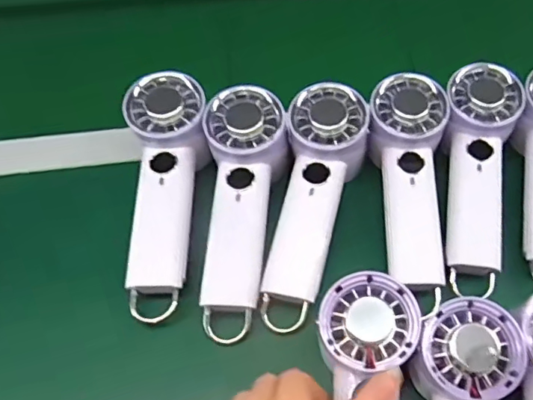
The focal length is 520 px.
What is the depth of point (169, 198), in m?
0.38
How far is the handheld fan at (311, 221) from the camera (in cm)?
40.2
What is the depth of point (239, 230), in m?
0.38
